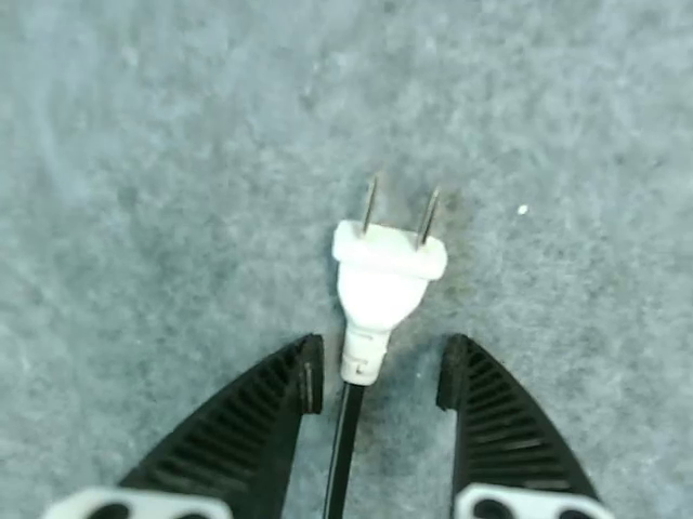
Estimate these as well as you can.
Between the spot at 81,388 and the spot at 293,40, the one that lies farther from the camera is the spot at 81,388.
The camera's distance to the white flat-lying plug @ 388,270 comes out to 0.103 m.
The camera is separated from the spot at 665,39 by 0.091 m.
Depth-wise, of the spot at 590,453 and the spot at 351,100, the nearer is the spot at 351,100.
The Euclidean distance from the spot at 351,100 to the spot at 126,188 measures 0.055 m.
In this image, the depth of the spot at 126,188 is roughly 0.111 m.
From the lens, the spot at 149,110 is about 0.104 m away.
